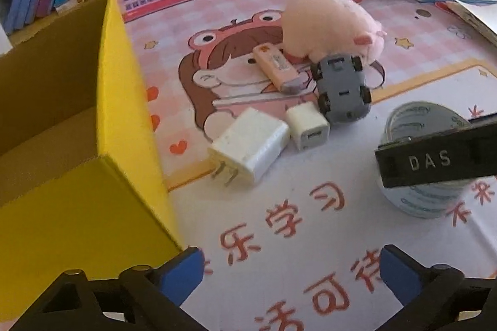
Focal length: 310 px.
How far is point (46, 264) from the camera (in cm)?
13.8
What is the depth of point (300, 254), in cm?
21.2
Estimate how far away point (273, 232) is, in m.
0.221
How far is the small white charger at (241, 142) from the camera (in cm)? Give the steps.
Actual size ≈ 4.4 cm
Edge pixels: (225, 130), (270, 166)
Size in pixels = √((270 − 225)² + (166 − 130)²) = 58 px
Depth = focal length × actual size ÷ size in pixels = 310 × 4.4 ÷ 58 = 23.5 cm
